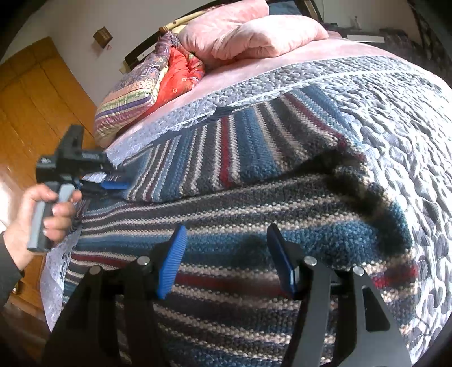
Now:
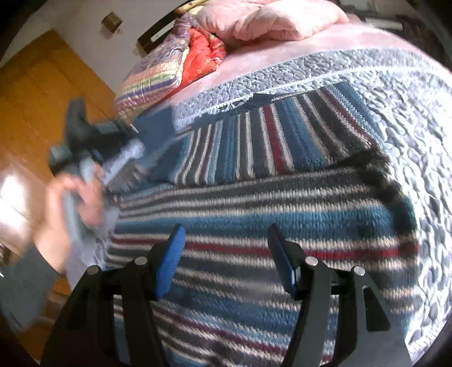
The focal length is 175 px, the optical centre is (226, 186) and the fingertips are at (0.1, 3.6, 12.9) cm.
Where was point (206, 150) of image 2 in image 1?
[159, 166]
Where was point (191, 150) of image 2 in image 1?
[147, 166]
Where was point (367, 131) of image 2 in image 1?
[334, 127]
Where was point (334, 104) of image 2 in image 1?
[297, 105]
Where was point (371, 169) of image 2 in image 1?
[341, 173]
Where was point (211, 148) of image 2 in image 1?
[164, 164]
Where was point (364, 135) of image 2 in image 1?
[329, 131]
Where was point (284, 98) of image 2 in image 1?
[244, 108]
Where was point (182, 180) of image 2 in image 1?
[133, 198]
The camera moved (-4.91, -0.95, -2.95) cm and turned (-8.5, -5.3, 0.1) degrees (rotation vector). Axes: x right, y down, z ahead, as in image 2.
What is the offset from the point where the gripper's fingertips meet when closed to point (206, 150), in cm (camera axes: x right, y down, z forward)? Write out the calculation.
Match in image 1: (159, 166)
Lens distortion: too large to triangulate
Depth by eye: about 30.0 cm
Right of the camera = (x - centre x) * depth / focal length = (206 - 226) * 30.0 / 175 = -3.4 cm
Down from the camera = (y - centre y) * depth / focal length = (150 - 186) * 30.0 / 175 = -6.2 cm
Offset = (right, down, depth) - fingertips = (-3.4, -6.2, 30.0) - (0.1, 3.6, 12.9) = (-3.5, -9.8, 17.1) cm
Between the fingers? no
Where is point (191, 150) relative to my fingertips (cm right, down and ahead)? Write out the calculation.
Match in image 1: (147, 166)
Lens distortion: too large to triangulate
Depth by eye: about 32.7 cm
Right of the camera: about -6.7 cm
Down from the camera: about -6.9 cm
Offset = (right, down, depth) - fingertips = (-6.7, -6.9, 32.7) - (0.1, 3.6, 12.9) = (-6.8, -10.5, 19.8) cm
Between the fingers? no
